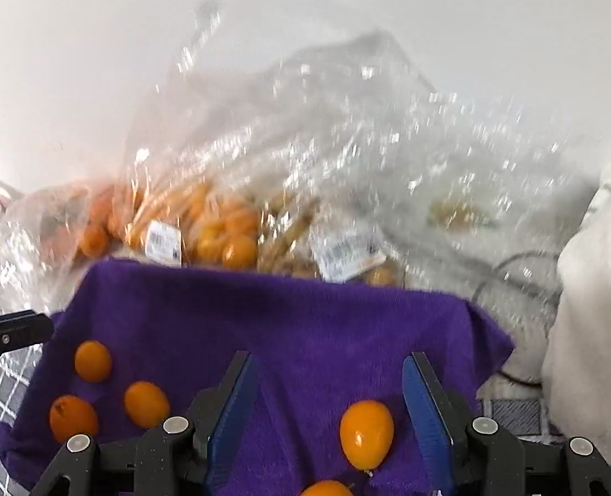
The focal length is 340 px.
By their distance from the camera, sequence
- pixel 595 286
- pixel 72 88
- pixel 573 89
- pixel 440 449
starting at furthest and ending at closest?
pixel 72 88
pixel 573 89
pixel 595 286
pixel 440 449

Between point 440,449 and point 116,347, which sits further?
point 116,347

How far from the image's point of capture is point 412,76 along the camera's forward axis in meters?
0.244

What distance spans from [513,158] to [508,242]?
0.245 ft

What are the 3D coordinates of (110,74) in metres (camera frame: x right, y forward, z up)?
(-0.212, 0.290, 0.189)

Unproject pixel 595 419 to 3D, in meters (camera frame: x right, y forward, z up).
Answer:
(0.171, 0.128, -0.099)

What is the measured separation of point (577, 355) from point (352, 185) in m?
0.214

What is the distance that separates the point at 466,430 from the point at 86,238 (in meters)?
0.397

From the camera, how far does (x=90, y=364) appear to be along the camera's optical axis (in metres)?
0.222

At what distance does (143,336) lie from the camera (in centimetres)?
26.2

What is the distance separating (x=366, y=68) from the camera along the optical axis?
0.246m

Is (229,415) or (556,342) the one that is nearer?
(229,415)

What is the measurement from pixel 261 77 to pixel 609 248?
0.986ft

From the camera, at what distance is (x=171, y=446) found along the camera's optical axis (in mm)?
65

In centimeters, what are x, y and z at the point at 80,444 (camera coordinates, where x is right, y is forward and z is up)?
(-5.7, 6.0, -4.6)

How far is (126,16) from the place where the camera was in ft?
0.788

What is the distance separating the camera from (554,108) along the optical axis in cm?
22.9

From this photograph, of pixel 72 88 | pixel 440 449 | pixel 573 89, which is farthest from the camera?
pixel 72 88

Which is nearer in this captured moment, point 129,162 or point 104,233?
point 129,162

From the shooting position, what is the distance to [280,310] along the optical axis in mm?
250

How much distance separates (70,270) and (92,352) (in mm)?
128

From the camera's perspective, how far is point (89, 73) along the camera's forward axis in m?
0.290

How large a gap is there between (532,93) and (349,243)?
21.3cm
